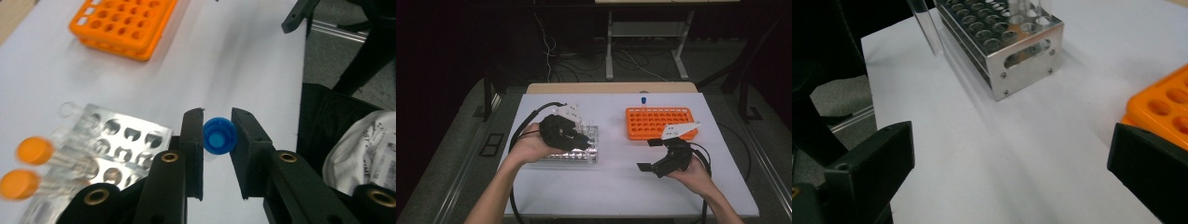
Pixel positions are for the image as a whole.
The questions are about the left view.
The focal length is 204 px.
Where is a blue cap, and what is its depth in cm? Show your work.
Pixel: (220, 135)
Edges: (220, 117), (220, 154)
Size in the image = 154 - 117 = 37 px
Physical size ≈ 1.7 cm
Distance from the camera = focal length · physical size / size in the image = 204 · 1.7 / 37 = 9.4 cm
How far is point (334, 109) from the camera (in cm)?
42.5
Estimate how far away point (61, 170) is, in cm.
17.8
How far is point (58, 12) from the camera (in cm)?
37.0
